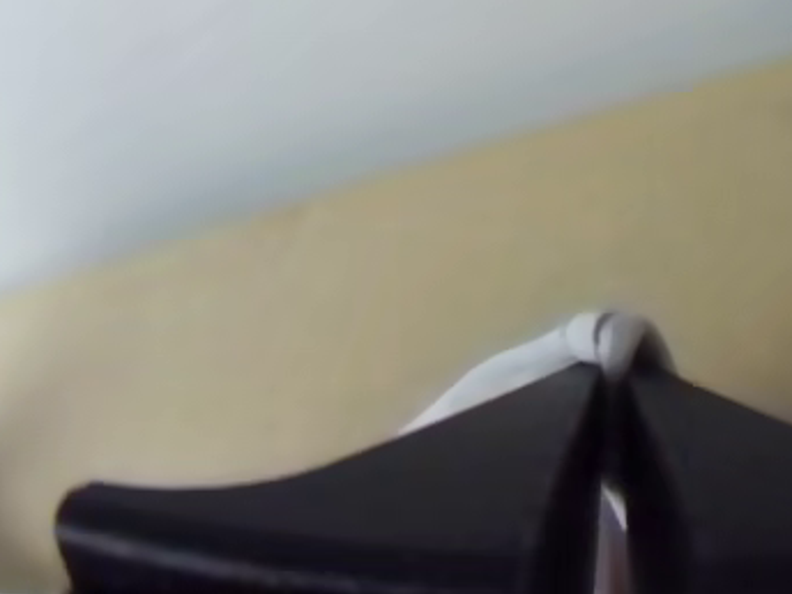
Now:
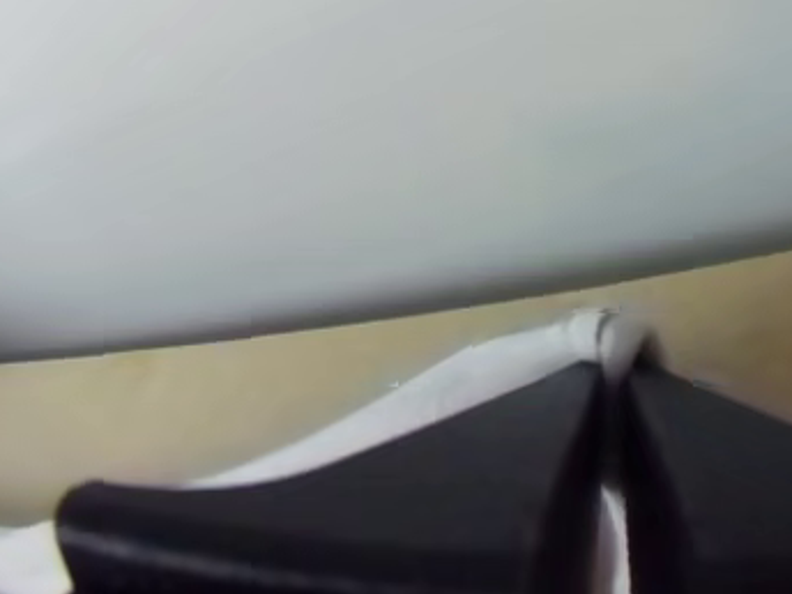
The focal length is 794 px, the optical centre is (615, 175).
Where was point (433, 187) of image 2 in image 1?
[537, 56]
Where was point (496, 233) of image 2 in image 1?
[578, 90]
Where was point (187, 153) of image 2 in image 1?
[359, 42]
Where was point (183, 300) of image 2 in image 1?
[330, 173]
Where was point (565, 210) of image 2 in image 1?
[625, 69]
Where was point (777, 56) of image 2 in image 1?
out of view
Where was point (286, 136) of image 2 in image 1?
[437, 24]
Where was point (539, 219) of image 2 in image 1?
[608, 78]
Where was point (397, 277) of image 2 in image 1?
[504, 133]
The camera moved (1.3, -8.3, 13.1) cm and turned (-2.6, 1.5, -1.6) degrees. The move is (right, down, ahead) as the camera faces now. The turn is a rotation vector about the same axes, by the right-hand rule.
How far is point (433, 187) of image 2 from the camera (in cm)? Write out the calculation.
Match in image 1: (537, 56)
Lens distortion: small
With the camera's turn undone = (537, 56) rotated by (2.6, -1.5, 1.6) degrees = (519, 16)
Parallax in y = 16 - 187 = -171 px
Pixels from centre = 16 - 175 = -159 px
Depth = (focal length × move down - pixels from centre × move ahead) / parallax = (794 × (-8.3) - (-159) × 13.1) / (-171) = (-6590.2 - (-2082.9)) / (-171) = -4507.3 / (-171) = 26.4 cm
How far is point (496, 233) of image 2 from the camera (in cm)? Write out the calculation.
Match in image 1: (578, 90)
Lens distortion: small
With the camera's turn undone = (578, 90) rotated by (2.6, -1.5, 1.6) degrees = (560, 52)
Parallax in y = 52 - 233 = -181 px
Pixels from centre = 52 - 175 = -123 px
Depth = (focal length × move down - pixels from centre × move ahead) / parallax = (794 × (-8.3) - (-123) × 13.1) / (-181) = (-6590.2 - (-1611.3)) / (-181) = -4978.9 / (-181) = 27.5 cm
